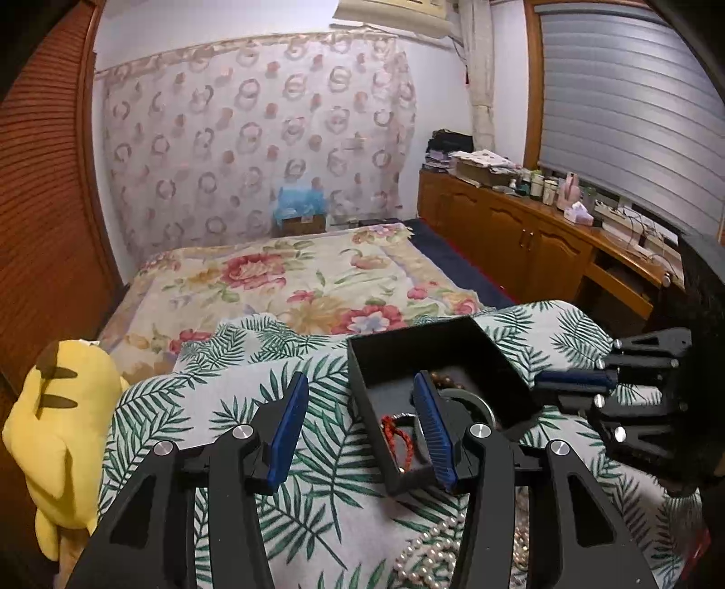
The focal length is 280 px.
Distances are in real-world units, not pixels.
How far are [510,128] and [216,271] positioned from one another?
2.113 meters

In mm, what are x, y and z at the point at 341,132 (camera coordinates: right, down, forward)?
(-152, -1258, 1709)

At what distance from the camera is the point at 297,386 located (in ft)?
0.353

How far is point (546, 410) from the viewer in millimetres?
232

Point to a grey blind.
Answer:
(625, 100)

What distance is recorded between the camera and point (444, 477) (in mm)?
68

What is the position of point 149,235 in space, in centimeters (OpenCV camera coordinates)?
(-155.6, -53.0, 155.0)

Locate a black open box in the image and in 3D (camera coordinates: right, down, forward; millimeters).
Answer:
(447,349), at (87, 43, 277)

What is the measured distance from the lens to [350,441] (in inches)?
8.53

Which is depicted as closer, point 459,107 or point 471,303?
point 471,303

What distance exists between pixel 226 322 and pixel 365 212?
168.4cm

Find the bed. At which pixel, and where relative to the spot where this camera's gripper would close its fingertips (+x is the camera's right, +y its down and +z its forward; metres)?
(290, 281), offset (-0.260, -0.131, 0.854)

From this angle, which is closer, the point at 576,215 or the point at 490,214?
the point at 576,215

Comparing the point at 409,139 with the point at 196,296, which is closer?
the point at 196,296

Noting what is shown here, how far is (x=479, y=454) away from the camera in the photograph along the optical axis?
0.224ft

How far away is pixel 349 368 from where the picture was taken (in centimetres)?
24.8

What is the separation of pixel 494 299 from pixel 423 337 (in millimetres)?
761

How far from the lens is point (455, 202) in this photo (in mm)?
1782

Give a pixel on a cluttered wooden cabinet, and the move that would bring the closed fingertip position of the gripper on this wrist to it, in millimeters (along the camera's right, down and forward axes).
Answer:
(512, 227), offset (846, -492, 1234)

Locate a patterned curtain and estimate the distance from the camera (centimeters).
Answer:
[254, 136], 151.9 centimeters

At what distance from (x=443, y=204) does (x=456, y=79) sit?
1.187 metres

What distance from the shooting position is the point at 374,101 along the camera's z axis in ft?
5.318

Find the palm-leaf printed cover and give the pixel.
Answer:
[317,490]
